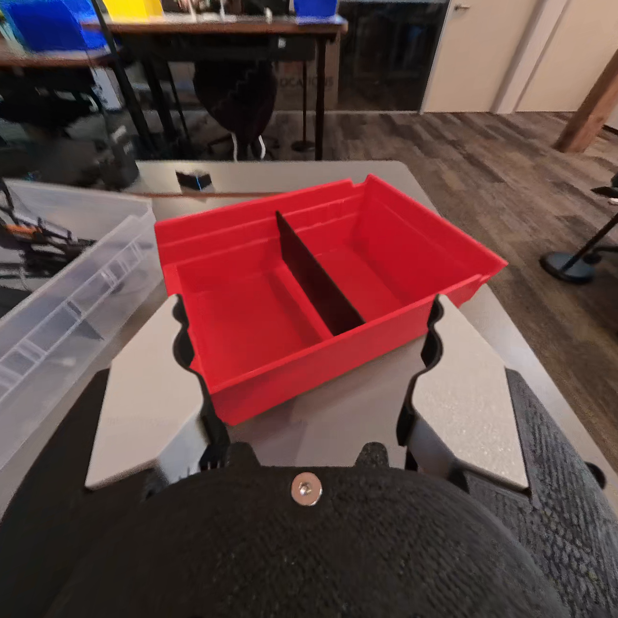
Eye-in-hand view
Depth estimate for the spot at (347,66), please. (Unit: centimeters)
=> 301.1
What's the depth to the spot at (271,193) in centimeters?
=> 53.3
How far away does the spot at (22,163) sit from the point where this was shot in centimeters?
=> 45.8
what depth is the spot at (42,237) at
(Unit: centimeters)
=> 30.3
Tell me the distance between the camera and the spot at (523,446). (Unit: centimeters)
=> 6.1
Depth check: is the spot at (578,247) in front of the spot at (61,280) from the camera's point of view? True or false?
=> False
